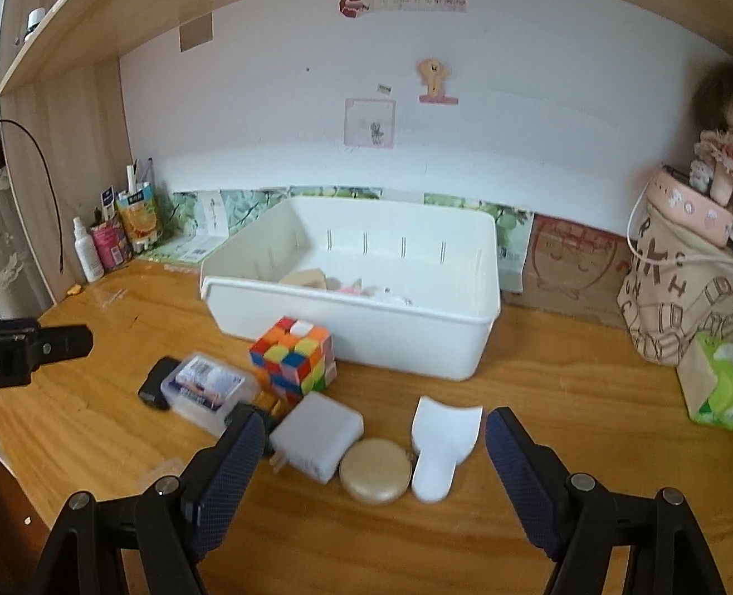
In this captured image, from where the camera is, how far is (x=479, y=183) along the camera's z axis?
0.43m

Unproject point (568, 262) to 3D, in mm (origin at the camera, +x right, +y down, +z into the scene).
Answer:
(295, -55, 441)

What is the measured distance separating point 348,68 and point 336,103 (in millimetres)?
57

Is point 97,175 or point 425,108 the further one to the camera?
point 97,175

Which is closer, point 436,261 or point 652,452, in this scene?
point 652,452

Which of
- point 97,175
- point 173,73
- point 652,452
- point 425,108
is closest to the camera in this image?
point 652,452

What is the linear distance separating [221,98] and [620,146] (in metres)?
0.60

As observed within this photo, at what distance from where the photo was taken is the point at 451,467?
226mm

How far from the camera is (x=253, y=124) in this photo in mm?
485

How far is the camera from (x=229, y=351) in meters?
0.36

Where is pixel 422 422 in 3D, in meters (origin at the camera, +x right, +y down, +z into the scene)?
(0.044, 0.099, 0.258)

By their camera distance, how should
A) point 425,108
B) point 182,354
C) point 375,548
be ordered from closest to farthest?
point 375,548 → point 182,354 → point 425,108

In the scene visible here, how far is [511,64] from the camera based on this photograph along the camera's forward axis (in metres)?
0.33

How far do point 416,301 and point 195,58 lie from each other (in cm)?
55.8

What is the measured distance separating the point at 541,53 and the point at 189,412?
552mm

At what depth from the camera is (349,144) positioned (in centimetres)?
46.1

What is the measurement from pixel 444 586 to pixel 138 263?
70.5cm

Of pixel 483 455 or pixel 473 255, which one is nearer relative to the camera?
pixel 483 455

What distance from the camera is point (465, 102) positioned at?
1.234ft

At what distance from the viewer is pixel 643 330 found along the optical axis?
32.8 cm

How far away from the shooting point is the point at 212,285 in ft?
1.09

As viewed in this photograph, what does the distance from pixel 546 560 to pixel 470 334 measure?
195mm

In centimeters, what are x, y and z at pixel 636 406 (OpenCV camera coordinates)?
(28.7, 11.0, 26.8)
